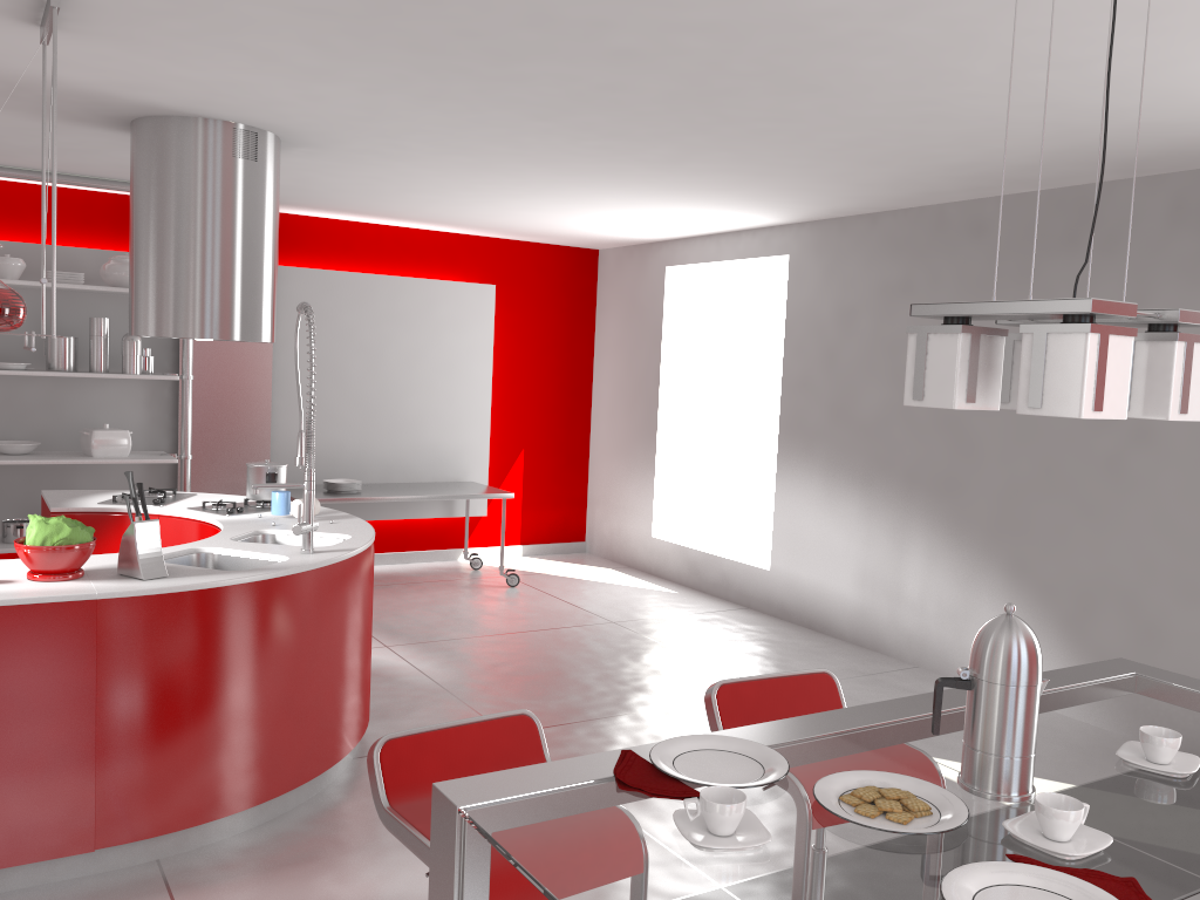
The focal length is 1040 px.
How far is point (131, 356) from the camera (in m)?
6.244
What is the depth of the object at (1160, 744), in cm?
172.0
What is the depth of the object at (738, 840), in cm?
138.1
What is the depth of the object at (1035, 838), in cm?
141.2
